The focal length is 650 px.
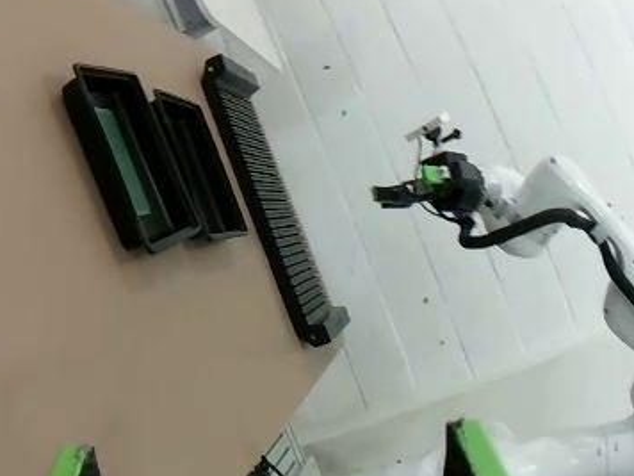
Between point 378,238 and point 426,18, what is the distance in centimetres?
76.9

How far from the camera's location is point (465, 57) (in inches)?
81.86

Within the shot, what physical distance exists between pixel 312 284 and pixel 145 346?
0.540 meters

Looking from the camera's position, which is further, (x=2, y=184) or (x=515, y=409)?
(x=515, y=409)

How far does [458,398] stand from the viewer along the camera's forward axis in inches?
81.84

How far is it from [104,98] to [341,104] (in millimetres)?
1603

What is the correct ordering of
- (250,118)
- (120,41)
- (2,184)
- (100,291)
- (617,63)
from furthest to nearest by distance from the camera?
(617,63) → (250,118) → (120,41) → (100,291) → (2,184)

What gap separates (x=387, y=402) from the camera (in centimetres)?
214.5

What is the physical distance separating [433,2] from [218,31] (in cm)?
96.2

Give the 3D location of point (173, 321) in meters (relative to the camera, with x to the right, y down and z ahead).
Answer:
(-0.140, 0.082, 0.615)

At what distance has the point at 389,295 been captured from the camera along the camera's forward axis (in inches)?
84.37

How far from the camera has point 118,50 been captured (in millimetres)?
717

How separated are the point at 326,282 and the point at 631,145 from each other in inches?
44.70

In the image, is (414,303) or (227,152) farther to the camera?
(414,303)

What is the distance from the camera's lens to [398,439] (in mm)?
2107

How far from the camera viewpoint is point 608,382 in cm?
194.8

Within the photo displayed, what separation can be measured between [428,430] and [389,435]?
13.5 centimetres

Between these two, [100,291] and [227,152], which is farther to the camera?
[227,152]

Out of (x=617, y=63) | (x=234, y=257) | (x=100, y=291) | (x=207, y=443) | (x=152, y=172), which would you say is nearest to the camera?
(x=100, y=291)

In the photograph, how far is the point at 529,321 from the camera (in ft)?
6.694

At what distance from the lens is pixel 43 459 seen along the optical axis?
0.372m

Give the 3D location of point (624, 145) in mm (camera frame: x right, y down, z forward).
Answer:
(1024, -309, 1970)

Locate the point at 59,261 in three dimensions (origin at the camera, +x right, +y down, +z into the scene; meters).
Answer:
(-0.200, 0.018, 0.474)
